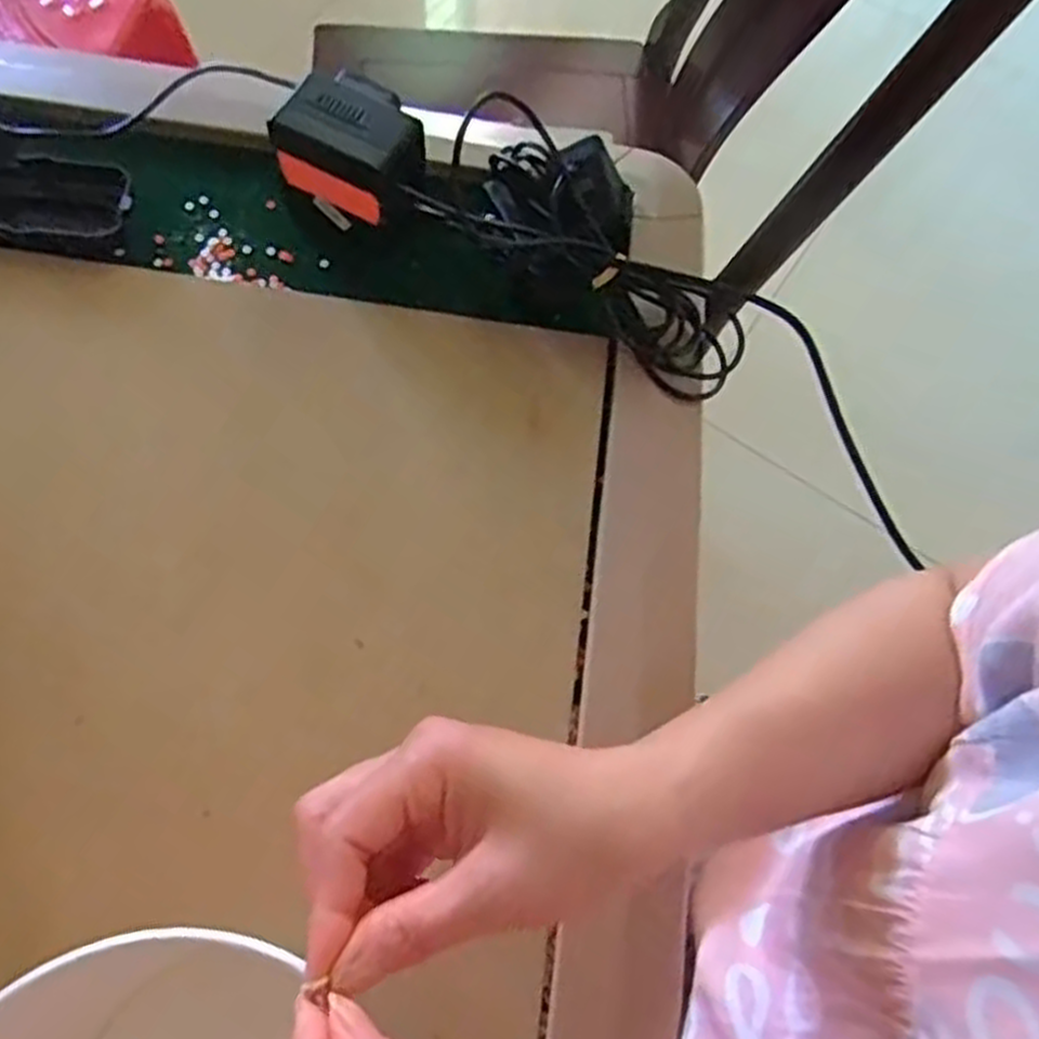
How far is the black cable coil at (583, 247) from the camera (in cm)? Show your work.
Endpoints: (471, 110), (822, 368)
True size ≈ 24.0 cm
Apparent size = √((822 − 471)² + (368 − 110)²) = 436 px
Focal length ≈ 850 px
Depth = focal length × true size ÷ apparent size = 850 × 24.0 ÷ 436 = 46.8 cm
